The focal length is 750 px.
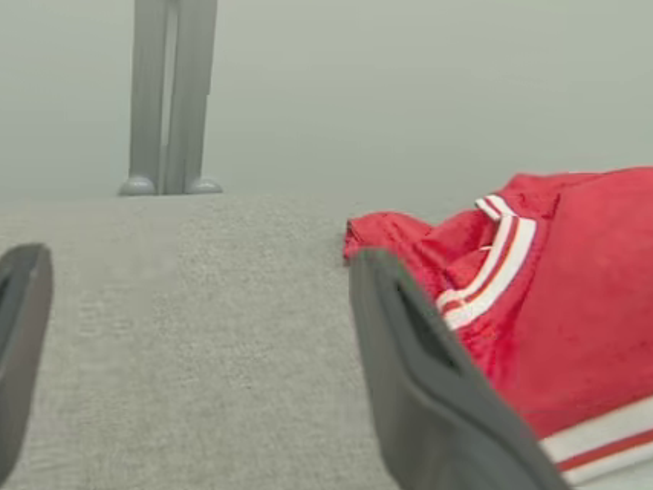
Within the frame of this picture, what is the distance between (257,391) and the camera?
0.310 m

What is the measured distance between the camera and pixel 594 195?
0.381 m

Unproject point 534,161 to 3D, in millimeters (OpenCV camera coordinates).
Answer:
(245, -103, 968)

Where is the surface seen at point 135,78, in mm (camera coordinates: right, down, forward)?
(-191, -168, 727)

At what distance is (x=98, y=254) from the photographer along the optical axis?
15.12 inches

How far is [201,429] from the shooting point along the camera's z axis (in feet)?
0.934

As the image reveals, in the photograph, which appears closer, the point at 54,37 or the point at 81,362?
the point at 81,362

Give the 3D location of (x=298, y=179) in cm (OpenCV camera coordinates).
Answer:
(-3.3, -7.4, 84.7)

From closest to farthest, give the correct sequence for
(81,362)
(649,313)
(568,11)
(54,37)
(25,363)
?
(25,363), (649,313), (81,362), (54,37), (568,11)

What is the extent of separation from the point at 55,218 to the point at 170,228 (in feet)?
0.223

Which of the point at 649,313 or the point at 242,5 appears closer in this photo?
the point at 649,313

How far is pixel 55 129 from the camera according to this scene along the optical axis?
0.719 metres

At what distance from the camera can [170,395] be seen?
298mm

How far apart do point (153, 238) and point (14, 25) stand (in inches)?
14.60

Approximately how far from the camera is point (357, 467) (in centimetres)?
28.5

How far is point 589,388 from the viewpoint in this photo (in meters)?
0.274

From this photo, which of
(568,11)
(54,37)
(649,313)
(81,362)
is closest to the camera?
(649,313)

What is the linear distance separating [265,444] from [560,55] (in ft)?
2.426

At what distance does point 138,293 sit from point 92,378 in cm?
6.8

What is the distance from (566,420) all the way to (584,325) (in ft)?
0.117

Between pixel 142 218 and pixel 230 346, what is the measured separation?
0.140 meters

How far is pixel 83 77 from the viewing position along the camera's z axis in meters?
0.704

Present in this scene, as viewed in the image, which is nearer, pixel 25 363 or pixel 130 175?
pixel 25 363
